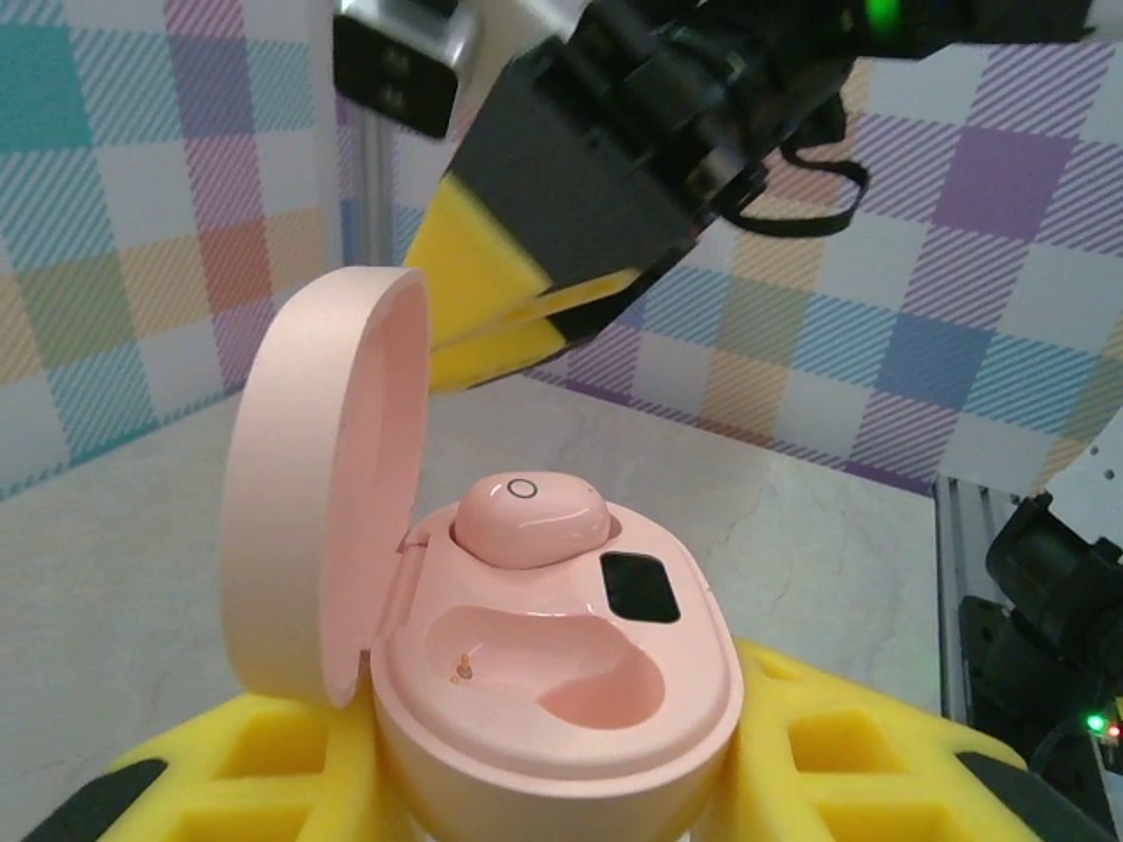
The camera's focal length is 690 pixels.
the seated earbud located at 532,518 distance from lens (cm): 8.8
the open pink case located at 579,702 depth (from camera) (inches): 2.8
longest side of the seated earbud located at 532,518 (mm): 21
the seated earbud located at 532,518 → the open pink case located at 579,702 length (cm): 2.4
